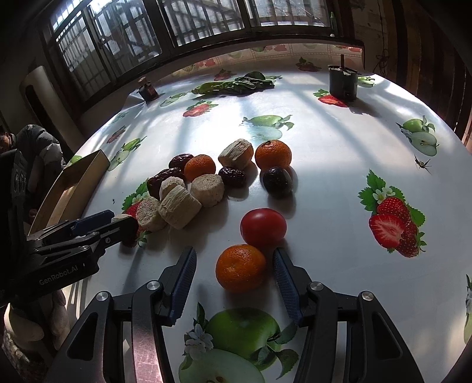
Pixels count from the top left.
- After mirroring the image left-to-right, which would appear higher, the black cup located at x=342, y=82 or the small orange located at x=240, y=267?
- the black cup
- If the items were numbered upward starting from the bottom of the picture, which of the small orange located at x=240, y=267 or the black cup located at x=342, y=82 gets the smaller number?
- the small orange
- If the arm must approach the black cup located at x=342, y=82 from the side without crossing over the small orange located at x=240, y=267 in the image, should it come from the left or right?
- right
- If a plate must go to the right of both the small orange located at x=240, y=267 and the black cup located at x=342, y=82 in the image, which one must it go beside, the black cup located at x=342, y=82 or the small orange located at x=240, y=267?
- the black cup
